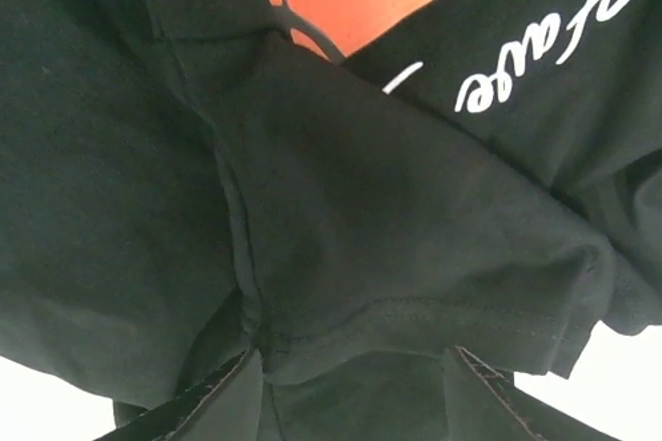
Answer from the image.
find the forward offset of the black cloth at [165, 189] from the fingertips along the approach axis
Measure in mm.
25 millimetres
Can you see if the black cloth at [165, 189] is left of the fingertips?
Yes
